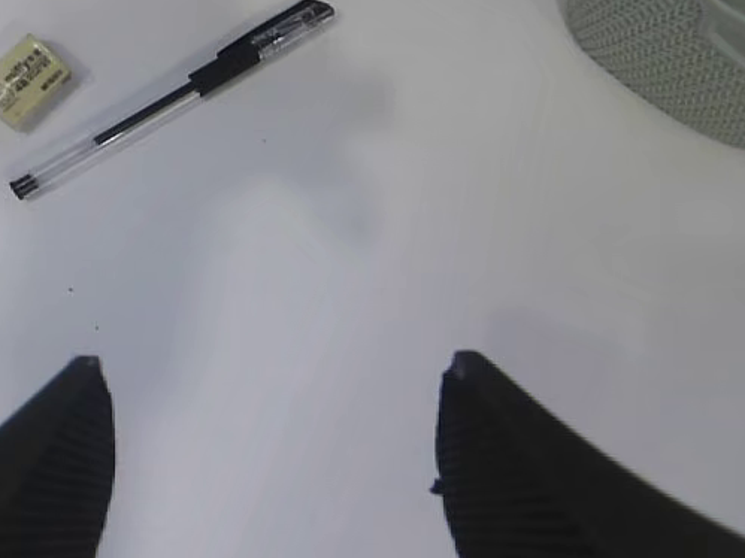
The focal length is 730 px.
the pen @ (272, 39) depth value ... 310 millimeters
